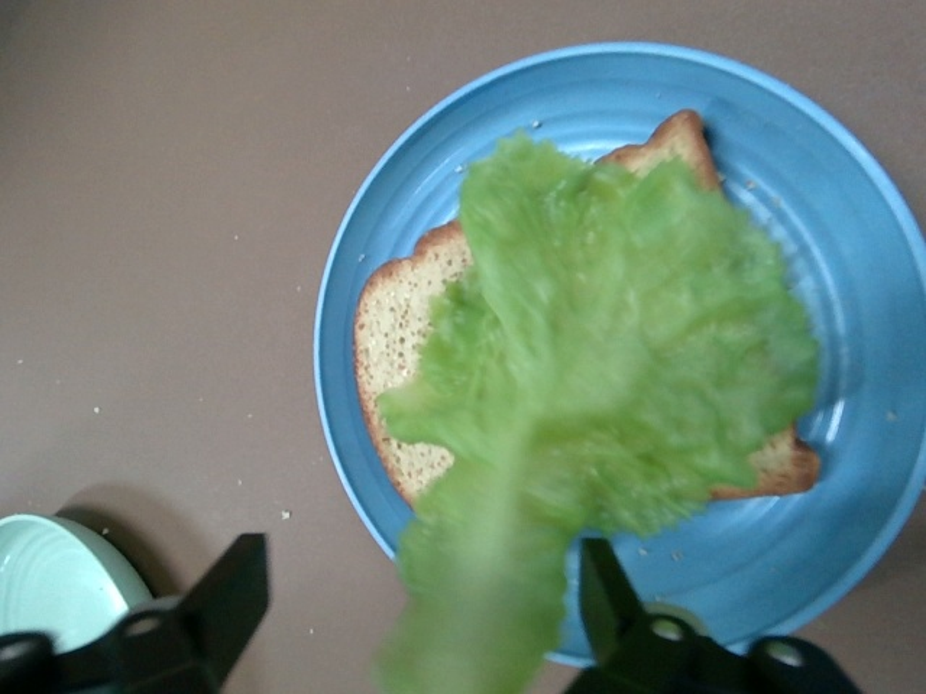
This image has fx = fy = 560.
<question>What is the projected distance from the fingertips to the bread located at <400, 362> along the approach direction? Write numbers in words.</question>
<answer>Fifty millimetres</answer>
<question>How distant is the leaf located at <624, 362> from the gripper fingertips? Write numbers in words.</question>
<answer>Seventy-nine millimetres</answer>
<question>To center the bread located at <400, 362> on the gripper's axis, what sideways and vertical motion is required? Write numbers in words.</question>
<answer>Thirteen millimetres left, then forty-nine millimetres up</answer>
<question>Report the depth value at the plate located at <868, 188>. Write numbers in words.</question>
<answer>One hundred forty-five millimetres</answer>
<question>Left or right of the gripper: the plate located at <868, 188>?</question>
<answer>Right</answer>
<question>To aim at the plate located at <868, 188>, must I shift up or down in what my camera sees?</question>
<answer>Up</answer>
